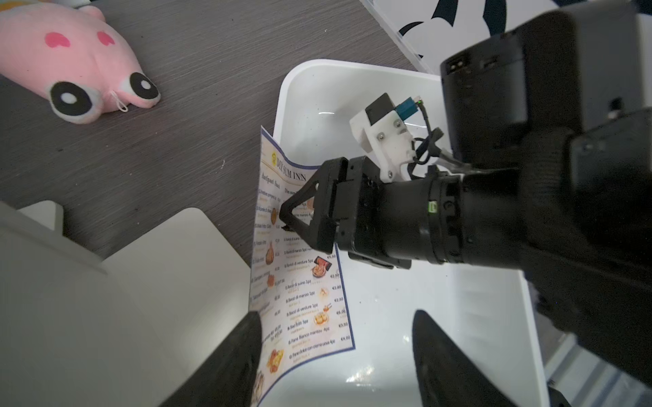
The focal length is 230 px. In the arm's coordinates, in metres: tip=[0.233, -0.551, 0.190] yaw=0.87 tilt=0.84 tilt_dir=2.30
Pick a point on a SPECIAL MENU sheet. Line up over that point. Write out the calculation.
SPECIAL MENU sheet: pixel (297, 295)
Where the gripper would land: (309, 301)
Error right in the picture ≈ -0.013 m
Error up in the picture ≈ 0.006 m
Picture right, in the arm's axes = (cos(yaw), sin(yaw)) = (cos(0.87), sin(0.87)) = (0.645, 0.764)
Picture up, in the arm's axes = (-sin(yaw), cos(yaw)) = (-0.764, 0.645)
Move = error right × picture right + error up × picture up = -0.013 × (0.645, 0.764) + 0.006 × (-0.764, 0.645) = (-0.013, -0.006) m
Target = tip + move = (0.233, -0.551) + (-0.013, -0.006) = (0.220, -0.557) m
Distance to move = √((-0.013)² + (-0.006)²) = 0.014 m
Lined up before the move (within 0.02 m)? 0.014 < 0.02, so yes
